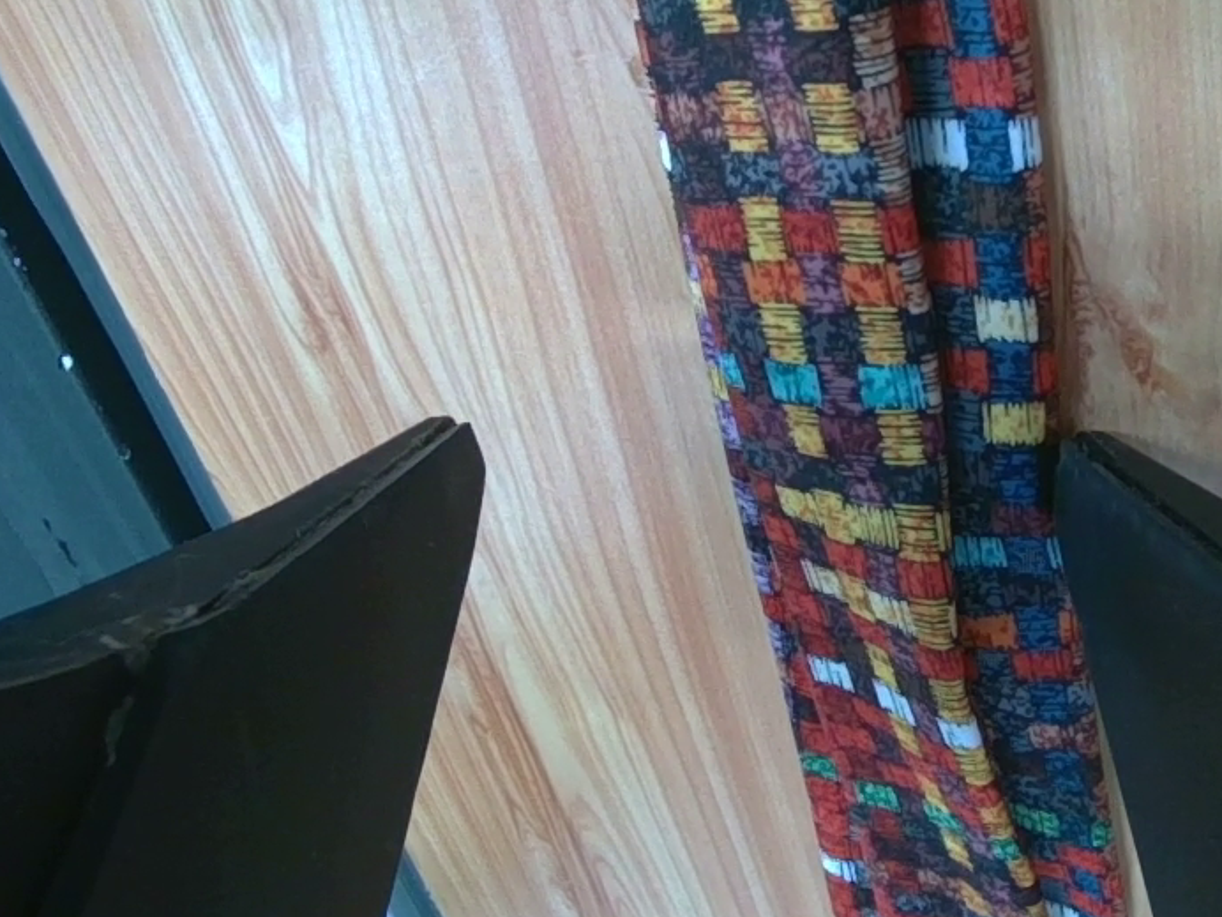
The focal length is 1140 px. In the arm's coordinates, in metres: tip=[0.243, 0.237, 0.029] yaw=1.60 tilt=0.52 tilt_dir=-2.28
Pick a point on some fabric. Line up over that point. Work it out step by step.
Fabric: at (850, 219)
Where the gripper would land: (791, 417)
Gap right in the picture ≈ 0.009 m
Gap up in the picture ≈ 0.033 m
Picture right, in the arm's axes = (cos(yaw), sin(yaw)) = (cos(1.60), sin(1.60)) = (-0.029, 1.000)
Picture up, in the arm's axes = (-sin(yaw), cos(yaw)) = (-1.000, -0.029)
Move = gap right × picture right + gap up × picture up = 0.009 × (-0.029, 1.000) + 0.033 × (-1.000, -0.029) = (-0.033, 0.008) m
Target = tip + move = (0.243, 0.237) + (-0.033, 0.008) = (0.210, 0.245) m
Distance to move = √((-0.033)² + 0.008²) = 0.034 m
Already lined up (within 0.02 m)? 0.034 ≥ 0.02, so no
